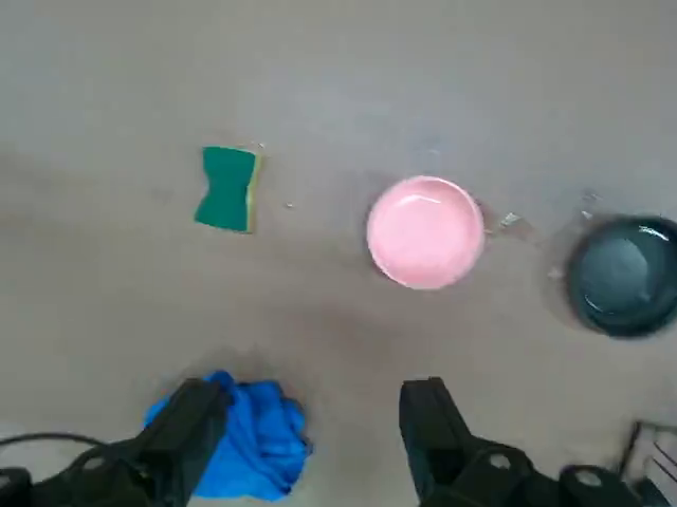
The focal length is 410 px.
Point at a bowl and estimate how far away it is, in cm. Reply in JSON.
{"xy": [425, 231], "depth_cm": 52.5}
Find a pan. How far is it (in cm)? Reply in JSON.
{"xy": [624, 275], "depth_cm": 54.2}
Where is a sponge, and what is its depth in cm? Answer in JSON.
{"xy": [227, 189], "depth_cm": 52.5}
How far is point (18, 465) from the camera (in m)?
0.635
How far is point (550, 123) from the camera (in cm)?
51.2
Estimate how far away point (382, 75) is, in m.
0.508
